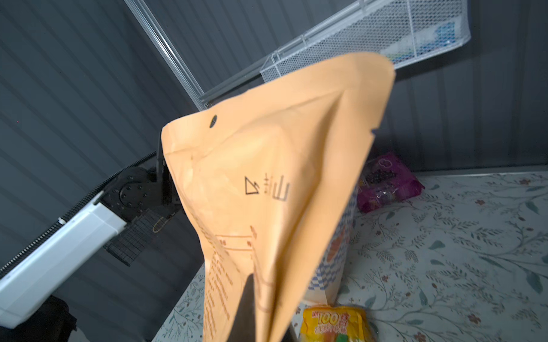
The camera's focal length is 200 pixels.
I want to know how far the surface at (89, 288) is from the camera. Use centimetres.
56.5 centimetres
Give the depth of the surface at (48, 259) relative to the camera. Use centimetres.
25.7 centimetres
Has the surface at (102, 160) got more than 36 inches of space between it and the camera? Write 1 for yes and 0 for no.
0
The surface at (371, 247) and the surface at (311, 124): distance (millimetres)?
560 millimetres
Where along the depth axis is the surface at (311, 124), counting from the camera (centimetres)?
6.8 centimetres
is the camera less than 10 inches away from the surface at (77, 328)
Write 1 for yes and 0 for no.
0
